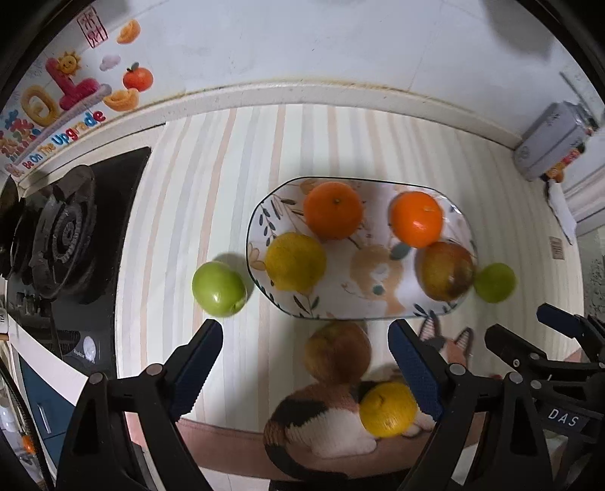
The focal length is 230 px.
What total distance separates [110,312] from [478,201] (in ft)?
1.934

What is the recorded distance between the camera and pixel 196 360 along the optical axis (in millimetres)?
82

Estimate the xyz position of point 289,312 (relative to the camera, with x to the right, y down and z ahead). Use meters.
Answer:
(-0.015, 0.055, 0.224)

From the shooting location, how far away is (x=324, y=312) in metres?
0.229

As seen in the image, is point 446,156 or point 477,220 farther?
point 446,156

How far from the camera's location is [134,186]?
0.958 ft

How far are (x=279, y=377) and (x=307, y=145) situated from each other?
0.304 meters

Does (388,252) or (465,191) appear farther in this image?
(465,191)

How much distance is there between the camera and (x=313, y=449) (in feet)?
0.692

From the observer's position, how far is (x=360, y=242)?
10.36 inches

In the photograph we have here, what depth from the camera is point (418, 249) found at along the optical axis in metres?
0.261

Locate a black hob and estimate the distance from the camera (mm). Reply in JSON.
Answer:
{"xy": [117, 181], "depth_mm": 295}

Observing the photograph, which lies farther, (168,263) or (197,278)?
(168,263)

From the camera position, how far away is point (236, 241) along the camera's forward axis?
27.1 cm

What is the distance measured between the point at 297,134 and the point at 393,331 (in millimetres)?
303

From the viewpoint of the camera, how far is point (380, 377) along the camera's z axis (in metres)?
0.234

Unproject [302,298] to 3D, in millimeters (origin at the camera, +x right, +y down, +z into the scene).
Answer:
(-2, 43, 242)

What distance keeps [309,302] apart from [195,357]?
6.53 inches
